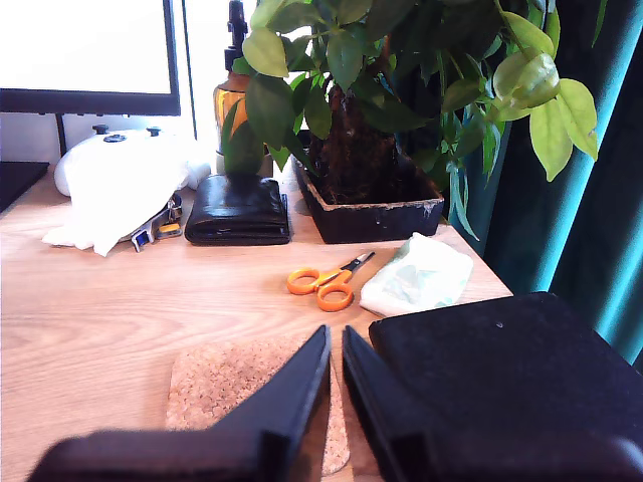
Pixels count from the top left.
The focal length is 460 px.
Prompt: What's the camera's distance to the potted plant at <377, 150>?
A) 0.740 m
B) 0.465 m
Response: B

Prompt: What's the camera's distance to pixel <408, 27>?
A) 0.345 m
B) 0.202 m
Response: A

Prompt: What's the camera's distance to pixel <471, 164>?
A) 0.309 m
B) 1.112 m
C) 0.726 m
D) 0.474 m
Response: D

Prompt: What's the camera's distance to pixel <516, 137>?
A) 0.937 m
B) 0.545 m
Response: B

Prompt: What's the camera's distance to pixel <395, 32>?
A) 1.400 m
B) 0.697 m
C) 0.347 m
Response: C

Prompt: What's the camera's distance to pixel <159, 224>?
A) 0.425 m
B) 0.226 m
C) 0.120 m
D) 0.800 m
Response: A

